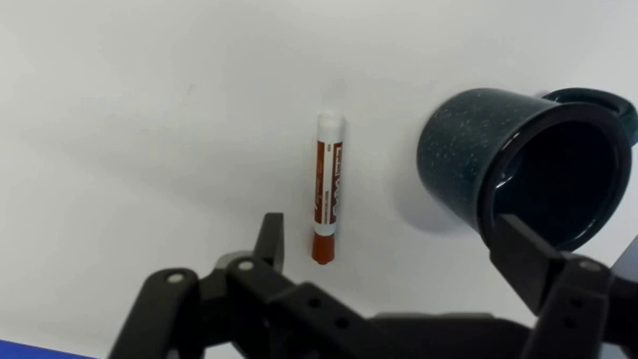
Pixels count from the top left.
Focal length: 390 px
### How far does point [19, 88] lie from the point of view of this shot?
Maybe 23.0 cm.

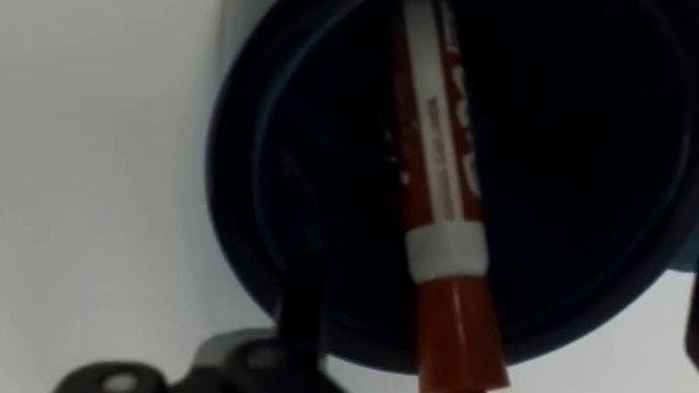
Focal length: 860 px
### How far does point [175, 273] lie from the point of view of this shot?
Maybe 27.5 cm.

